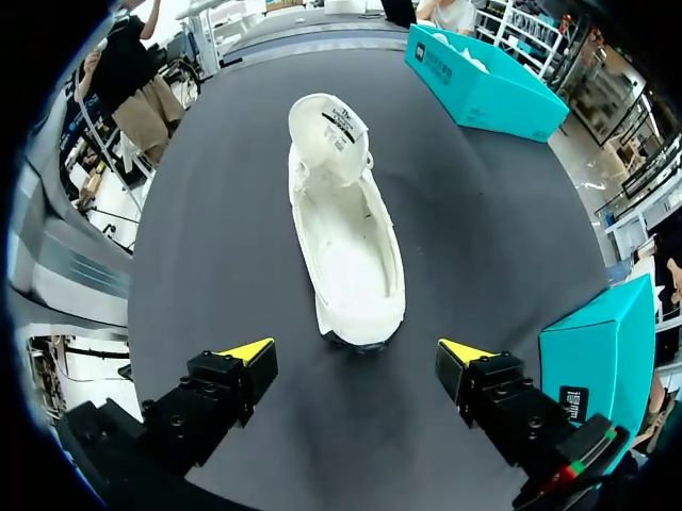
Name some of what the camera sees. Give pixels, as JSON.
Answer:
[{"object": "shoe", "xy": [347, 245]}]

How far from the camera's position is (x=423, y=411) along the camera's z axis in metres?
0.208

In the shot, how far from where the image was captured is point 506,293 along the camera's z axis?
252mm

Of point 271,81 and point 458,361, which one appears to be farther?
point 271,81

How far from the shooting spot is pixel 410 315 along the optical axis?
24.3cm

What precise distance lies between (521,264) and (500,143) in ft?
0.878

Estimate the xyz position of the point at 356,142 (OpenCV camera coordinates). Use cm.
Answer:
(-0.1, -8.6, 14.4)

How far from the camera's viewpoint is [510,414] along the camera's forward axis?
0.142 feet

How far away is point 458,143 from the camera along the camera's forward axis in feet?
1.095

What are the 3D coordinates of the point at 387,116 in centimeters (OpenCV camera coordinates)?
(5.5, -26.9, 34.9)

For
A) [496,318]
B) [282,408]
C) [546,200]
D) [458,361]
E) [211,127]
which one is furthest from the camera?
[211,127]

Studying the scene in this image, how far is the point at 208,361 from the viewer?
70 mm

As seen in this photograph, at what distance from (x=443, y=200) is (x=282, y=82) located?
1.597 feet

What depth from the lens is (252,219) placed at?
10.89 inches

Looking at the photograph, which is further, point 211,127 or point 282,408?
point 211,127

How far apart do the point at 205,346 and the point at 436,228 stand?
1.111ft

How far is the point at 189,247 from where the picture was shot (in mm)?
263

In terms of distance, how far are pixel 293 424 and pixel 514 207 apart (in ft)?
1.450
